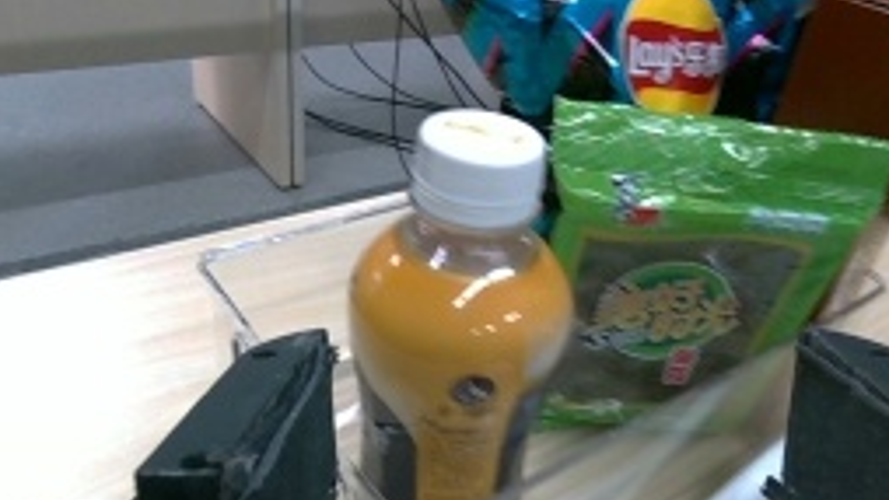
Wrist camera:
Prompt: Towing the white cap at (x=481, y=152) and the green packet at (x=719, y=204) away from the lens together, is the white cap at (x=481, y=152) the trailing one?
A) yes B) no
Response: A) yes

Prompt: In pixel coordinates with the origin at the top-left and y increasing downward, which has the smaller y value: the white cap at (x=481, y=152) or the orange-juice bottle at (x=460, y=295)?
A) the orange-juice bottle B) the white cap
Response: B) the white cap

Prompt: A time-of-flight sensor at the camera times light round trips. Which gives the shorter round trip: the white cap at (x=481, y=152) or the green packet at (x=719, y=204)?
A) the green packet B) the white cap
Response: B) the white cap

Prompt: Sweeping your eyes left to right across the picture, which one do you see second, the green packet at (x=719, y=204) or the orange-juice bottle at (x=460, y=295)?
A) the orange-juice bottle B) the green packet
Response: B) the green packet

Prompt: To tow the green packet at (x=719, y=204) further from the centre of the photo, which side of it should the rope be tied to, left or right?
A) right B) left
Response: A) right

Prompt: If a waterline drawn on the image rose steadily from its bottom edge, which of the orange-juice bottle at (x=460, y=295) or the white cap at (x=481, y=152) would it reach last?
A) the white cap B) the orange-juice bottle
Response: A) the white cap

